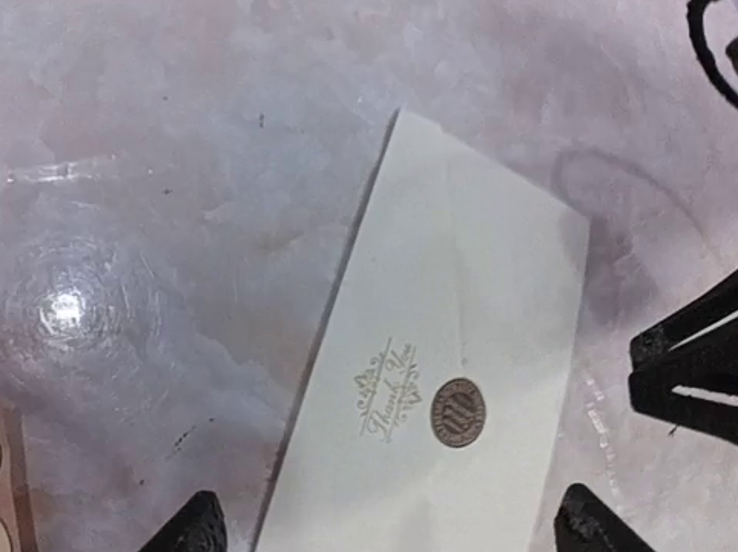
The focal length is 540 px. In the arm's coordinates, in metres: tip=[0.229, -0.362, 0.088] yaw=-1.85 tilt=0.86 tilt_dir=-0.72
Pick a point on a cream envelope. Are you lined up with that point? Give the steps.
Cream envelope: at (404, 506)
Where the gripper would land if lowered straight down: (279, 472)
Error right in the picture: about 0.046 m
Error up in the picture: about -0.015 m
Picture right, in the arm's axes = (cos(yaw), sin(yaw)) = (cos(-1.85), sin(-1.85)) = (-0.276, -0.961)
Picture up, in the arm's axes = (-sin(yaw), cos(yaw)) = (0.961, -0.276)
Move = error right * picture right + error up * picture up = 0.046 * (-0.276, -0.961) + (-0.015) * (0.961, -0.276) = (-0.027, -0.040) m
Target = tip + move = (0.229, -0.362) + (-0.027, -0.040) = (0.202, -0.402) m
Distance to move = sqrt((-0.027)^2 + (-0.040)^2) = 0.048 m
Lined up (within 0.02 m)? 0.048 >= 0.02, so no
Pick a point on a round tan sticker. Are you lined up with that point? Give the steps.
Round tan sticker: at (459, 411)
Where the gripper would land if lowered straight down: (279, 472)
Error right in the picture: about 0.069 m
Error up in the picture: about 0.020 m
Picture right, in the arm's axes = (cos(yaw), sin(yaw)) = (cos(-1.85), sin(-1.85)) = (-0.276, -0.961)
Picture up, in the arm's axes = (-sin(yaw), cos(yaw)) = (0.961, -0.276)
Move = error right * picture right + error up * picture up = 0.069 * (-0.276, -0.961) + 0.020 * (0.961, -0.276) = (0.000, -0.072) m
Target = tip + move = (0.229, -0.362) + (0.000, -0.072) = (0.229, -0.434) m
Distance to move = sqrt(0.000^2 + (-0.072)^2) = 0.072 m
Lined up (within 0.02 m)? 0.072 >= 0.02, so no
